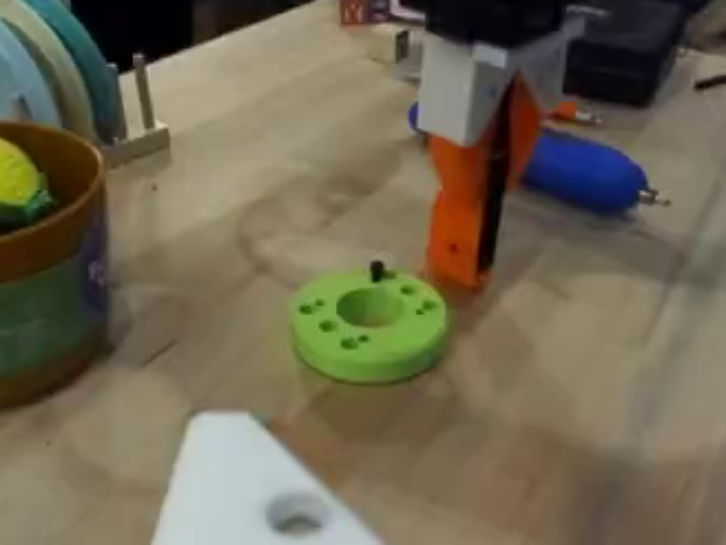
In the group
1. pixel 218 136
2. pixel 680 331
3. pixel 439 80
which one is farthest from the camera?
pixel 218 136

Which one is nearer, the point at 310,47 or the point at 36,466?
the point at 36,466

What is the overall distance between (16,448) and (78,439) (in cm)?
2.8

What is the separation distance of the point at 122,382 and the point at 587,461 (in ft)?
0.788

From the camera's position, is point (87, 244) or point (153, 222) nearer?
point (87, 244)

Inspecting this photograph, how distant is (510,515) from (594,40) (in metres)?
0.537

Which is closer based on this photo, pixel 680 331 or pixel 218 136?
pixel 680 331

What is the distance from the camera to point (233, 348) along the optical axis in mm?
449

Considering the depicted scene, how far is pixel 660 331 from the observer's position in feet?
1.555

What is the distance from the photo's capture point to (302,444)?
388 millimetres

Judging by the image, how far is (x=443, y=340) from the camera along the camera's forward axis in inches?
17.17

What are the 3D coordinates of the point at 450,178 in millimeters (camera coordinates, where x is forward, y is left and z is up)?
(457, -50, 53)

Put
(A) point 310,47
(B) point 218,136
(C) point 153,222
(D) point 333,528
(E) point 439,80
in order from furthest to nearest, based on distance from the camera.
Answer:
(A) point 310,47 > (B) point 218,136 > (C) point 153,222 > (E) point 439,80 > (D) point 333,528

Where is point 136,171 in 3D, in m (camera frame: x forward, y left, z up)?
(0.620, 0.170, 0.075)

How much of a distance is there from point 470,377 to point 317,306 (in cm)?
9.4

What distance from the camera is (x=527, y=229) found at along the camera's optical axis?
0.570 metres

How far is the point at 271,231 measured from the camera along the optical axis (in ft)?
1.822

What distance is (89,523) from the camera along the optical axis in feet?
1.137

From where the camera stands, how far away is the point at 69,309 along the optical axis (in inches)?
15.98

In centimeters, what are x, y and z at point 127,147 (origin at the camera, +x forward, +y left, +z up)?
(62.9, 17.9, 9.5)

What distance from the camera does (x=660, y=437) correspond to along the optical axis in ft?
1.308

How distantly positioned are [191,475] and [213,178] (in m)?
0.509

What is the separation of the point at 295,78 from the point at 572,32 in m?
0.422
